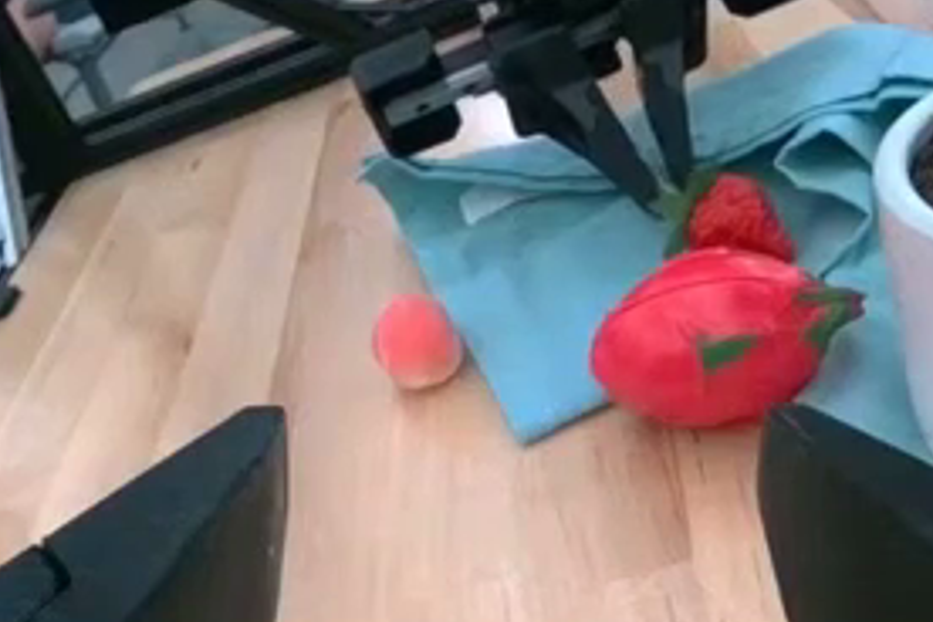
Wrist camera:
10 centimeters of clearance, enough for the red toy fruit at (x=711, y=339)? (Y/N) Y
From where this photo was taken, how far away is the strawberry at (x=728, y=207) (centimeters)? Approximately 36.9 centimeters.
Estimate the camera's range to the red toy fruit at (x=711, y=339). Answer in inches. It's about 11.5 inches away.
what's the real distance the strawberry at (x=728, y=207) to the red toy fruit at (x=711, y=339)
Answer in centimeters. Approximately 8.9 centimeters.
